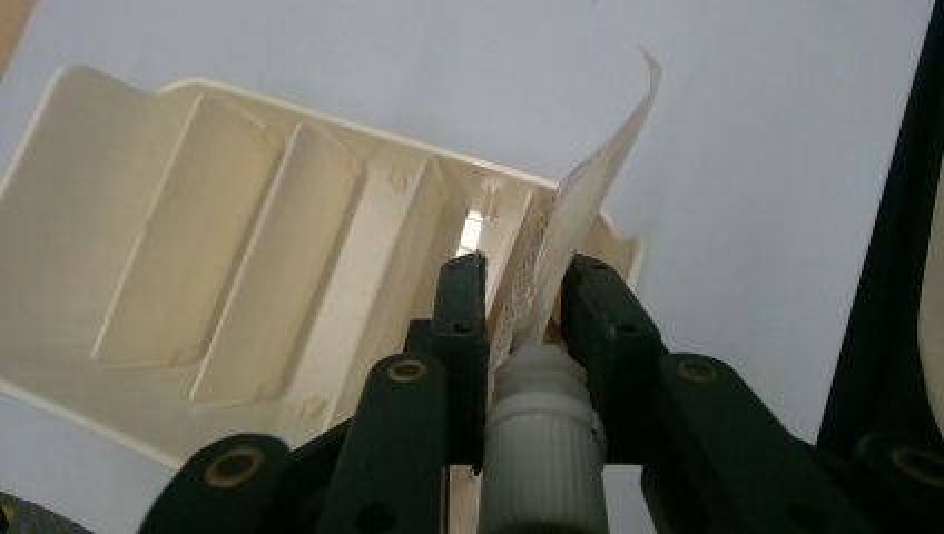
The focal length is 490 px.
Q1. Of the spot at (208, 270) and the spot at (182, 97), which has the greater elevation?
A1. The spot at (182, 97)

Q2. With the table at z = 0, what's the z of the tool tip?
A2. 13 cm

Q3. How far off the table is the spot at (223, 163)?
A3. 4 cm

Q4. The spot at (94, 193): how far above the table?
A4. 6 cm

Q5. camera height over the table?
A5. 25 cm

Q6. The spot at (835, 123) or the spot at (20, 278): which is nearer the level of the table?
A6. The spot at (835, 123)

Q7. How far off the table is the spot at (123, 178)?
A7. 5 cm

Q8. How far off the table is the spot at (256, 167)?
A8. 2 cm

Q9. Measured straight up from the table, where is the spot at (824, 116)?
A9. 0 cm

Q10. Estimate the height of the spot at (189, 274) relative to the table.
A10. 3 cm

